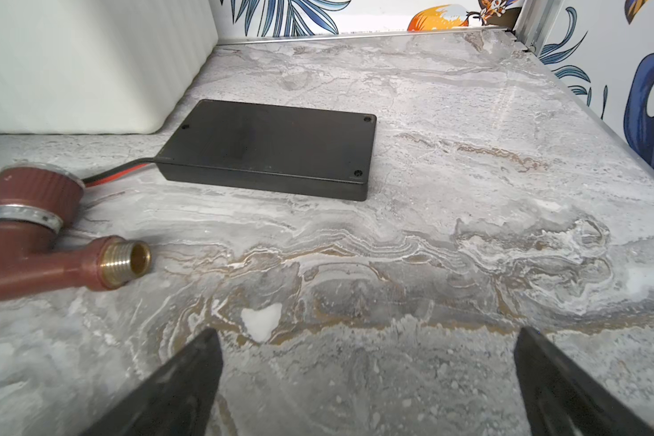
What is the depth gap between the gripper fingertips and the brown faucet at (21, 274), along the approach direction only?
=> 5.1 cm
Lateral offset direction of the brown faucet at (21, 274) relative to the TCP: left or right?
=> Left
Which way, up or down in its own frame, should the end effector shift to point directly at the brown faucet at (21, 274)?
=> Down
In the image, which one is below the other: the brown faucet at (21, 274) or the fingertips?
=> The fingertips
